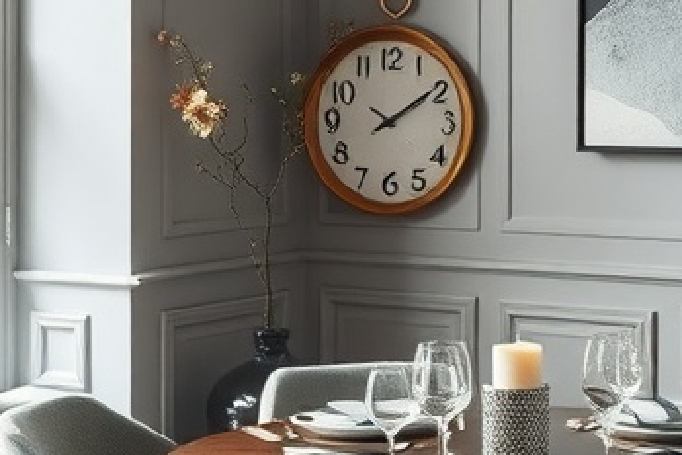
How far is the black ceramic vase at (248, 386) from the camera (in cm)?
506.6
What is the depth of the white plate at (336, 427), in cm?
368.7
